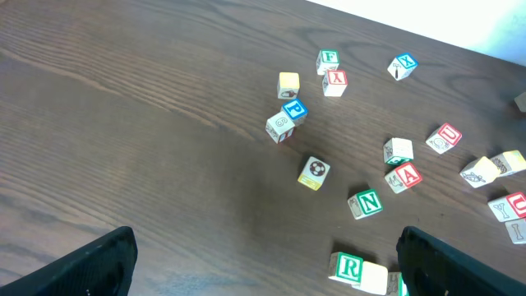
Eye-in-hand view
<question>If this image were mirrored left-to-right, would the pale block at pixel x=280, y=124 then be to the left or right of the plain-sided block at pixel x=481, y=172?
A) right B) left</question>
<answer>A</answer>
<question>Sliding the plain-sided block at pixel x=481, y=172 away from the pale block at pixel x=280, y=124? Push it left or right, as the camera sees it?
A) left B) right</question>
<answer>B</answer>
